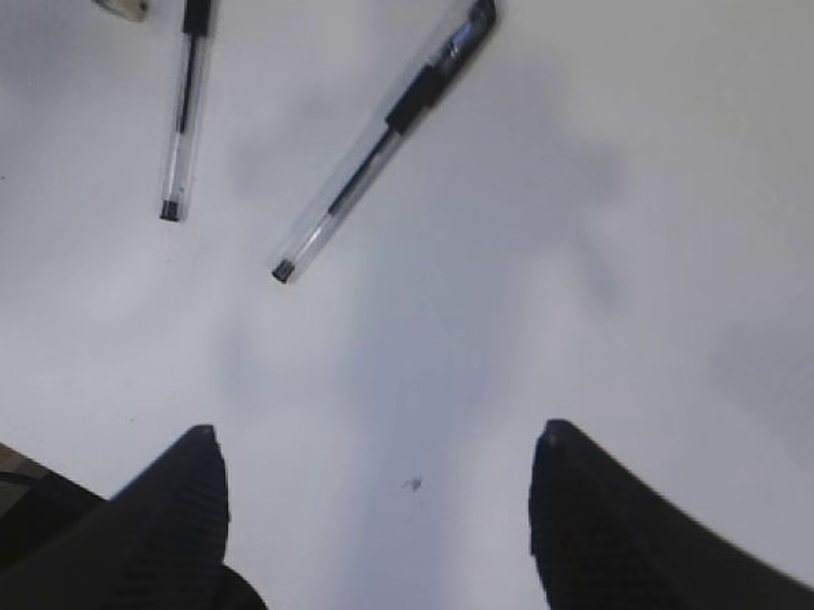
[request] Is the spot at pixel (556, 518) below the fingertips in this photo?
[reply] Yes.
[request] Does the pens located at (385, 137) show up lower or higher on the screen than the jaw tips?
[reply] In the photo, the pens located at (385, 137) appears higher than the jaw tips.
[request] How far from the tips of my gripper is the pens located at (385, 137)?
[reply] 0.197 m from the fingertips.
